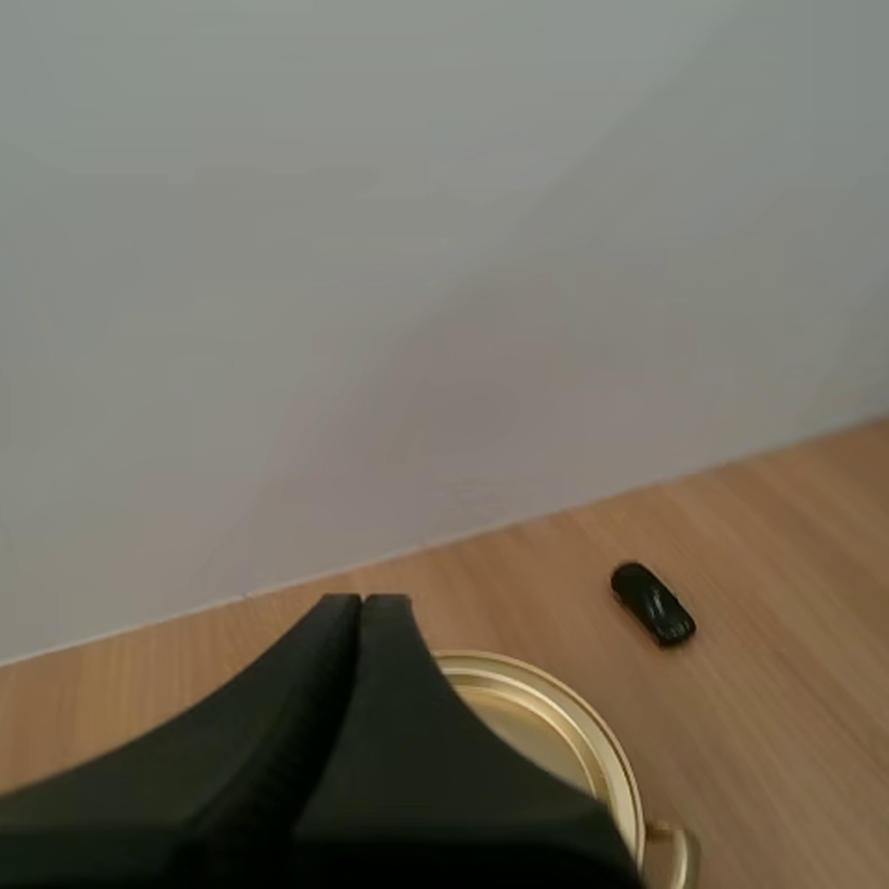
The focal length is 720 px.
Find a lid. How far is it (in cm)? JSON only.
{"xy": [534, 712], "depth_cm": 36.0}
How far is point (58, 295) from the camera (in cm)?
37.4
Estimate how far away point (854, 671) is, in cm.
44.2
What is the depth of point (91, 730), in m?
0.451
